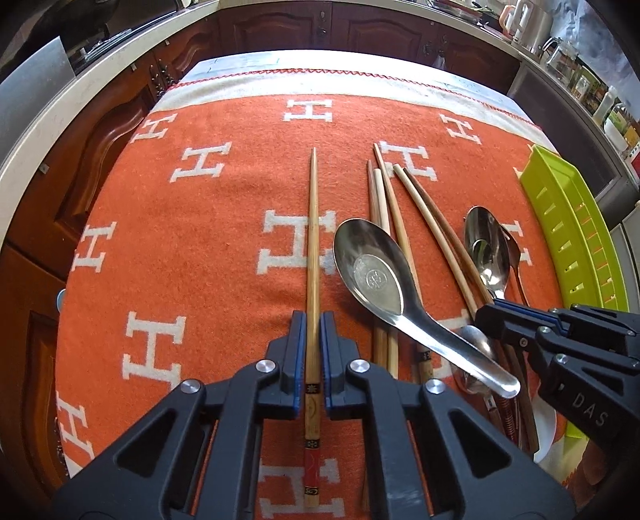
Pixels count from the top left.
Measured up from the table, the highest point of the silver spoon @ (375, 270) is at 3.3 cm.
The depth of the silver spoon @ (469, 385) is 10.9 cm.
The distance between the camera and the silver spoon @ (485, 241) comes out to 13.9 cm.
